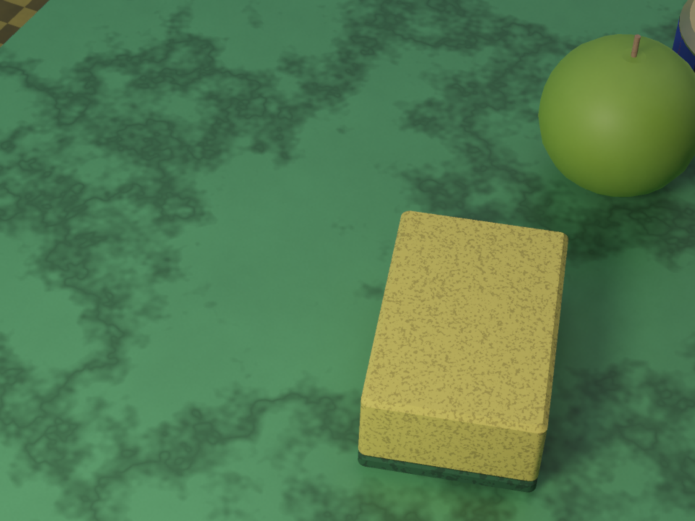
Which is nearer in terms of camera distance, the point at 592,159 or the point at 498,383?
the point at 498,383

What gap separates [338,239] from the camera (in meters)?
0.670

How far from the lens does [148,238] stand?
0.667 m

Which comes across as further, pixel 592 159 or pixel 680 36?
pixel 680 36

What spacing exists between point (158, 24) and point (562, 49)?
7.74 inches

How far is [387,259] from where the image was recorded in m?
0.662

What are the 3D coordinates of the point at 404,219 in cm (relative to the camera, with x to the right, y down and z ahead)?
(2.3, -1.6, 62.5)

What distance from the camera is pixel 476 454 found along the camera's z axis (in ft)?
1.866

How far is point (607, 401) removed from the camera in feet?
2.007

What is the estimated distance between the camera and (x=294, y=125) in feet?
2.364

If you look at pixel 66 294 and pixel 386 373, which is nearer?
pixel 386 373

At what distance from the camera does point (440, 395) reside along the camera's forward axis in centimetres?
56.2

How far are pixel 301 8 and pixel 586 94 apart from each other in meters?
0.187

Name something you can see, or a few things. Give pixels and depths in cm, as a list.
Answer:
- sponge (465, 352): 57.7 cm

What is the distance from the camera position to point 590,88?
652mm

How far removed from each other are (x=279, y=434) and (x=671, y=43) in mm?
307

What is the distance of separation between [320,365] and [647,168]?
161 mm

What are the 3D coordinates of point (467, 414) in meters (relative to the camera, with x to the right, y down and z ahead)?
(0.042, 0.054, 0.557)
